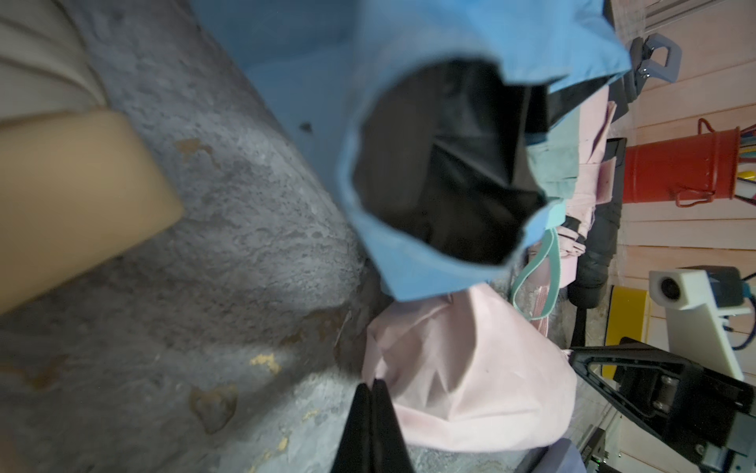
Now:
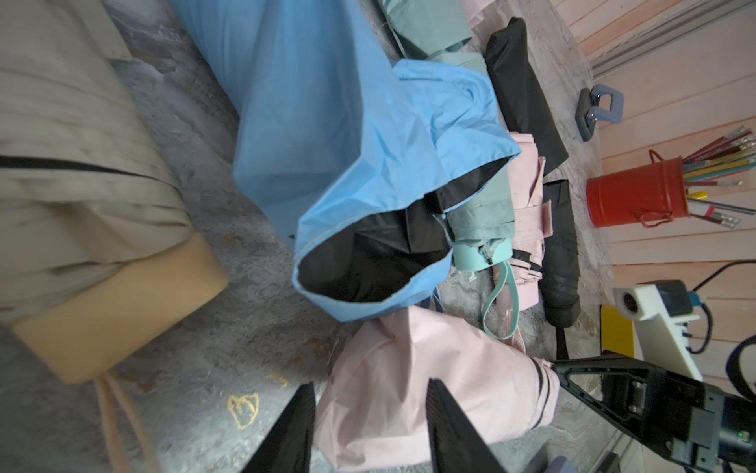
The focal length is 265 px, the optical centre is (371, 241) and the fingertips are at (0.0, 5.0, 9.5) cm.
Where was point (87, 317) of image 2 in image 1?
out of view
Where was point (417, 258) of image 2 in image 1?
[507, 200]
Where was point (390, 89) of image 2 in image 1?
out of view
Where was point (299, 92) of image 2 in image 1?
out of view
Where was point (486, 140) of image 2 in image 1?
[587, 42]
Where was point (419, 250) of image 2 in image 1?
[520, 184]
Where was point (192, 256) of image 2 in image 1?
[95, 137]
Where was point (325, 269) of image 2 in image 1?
[394, 182]
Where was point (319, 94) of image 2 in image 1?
out of view
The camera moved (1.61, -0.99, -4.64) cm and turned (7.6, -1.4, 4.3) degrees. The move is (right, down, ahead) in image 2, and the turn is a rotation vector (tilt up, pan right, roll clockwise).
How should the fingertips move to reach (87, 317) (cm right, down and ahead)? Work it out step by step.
Same point in image 1: out of view, so can't triangulate
Estimated depth ≈ 7.7 cm
Right of the camera = (x - centre x) × depth / focal length = (87 - 371) × 7.7 / 265 = -8.3 cm
Down from the camera = (y - centre y) × depth / focal length = (317 - 241) × 7.7 / 265 = 2.2 cm
Offset = (right, down, depth) - fingertips = (-8.3, 2.2, 7.7) - (0.0, 5.0, 9.5) = (-8.3, -2.8, -1.8) cm
Between the fingers? no
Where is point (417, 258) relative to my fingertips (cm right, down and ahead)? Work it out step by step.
Same point in image 1: (507, 200)
Lens distortion: small
Corrected for the turn = (507, 200) rotated by (-7.6, 1.4, -4.3) degrees = (511, 225)
Parallax in x = 511 - 417 = 94 px
Pixels from centre = 511 - 371 = 140 px
Depth = (focal length × move right - pixels from centre × move ahead) / parallax = (265 × 1.61 - 140 × (-4.64)) / 94 = (426.65 - (-649.6)) / 94 = 1076.25 / 94 = 11.4 cm
Right of the camera = (x - centre x) × depth / focal length = (417 - 371) × 11.4 / 265 = 2.0 cm
Down from the camera = (y - centre y) × depth / focal length = (258 - 241) × 11.4 / 265 = 0.7 cm
Offset = (right, down, depth) - fingertips = (2.0, 0.7, 11.4) - (0.0, 5.0, 9.5) = (2.0, -4.3, 1.9) cm
Between the fingers? no
